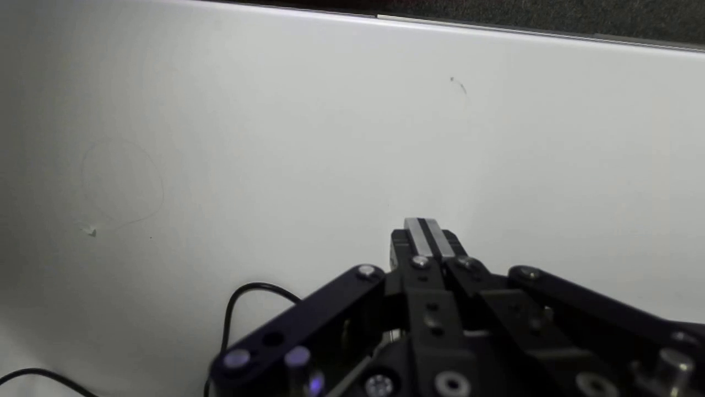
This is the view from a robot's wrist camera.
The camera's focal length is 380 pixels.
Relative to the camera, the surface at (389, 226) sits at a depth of 39 cm.
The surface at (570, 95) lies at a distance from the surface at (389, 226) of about 20 cm.
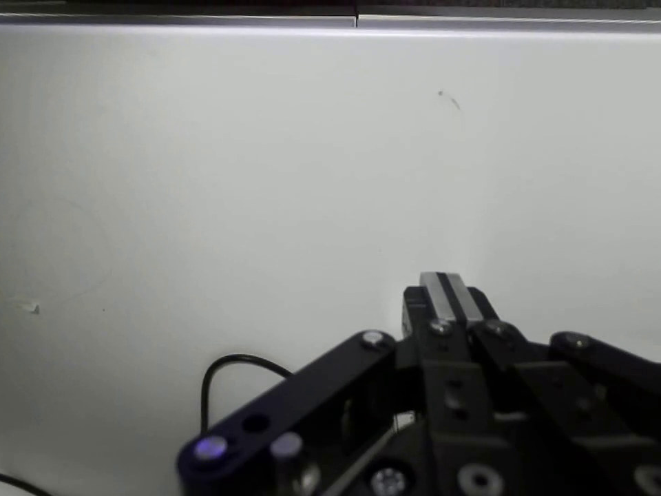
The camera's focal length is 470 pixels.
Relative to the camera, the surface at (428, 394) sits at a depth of 9 cm.
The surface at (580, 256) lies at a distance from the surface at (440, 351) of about 33 cm.
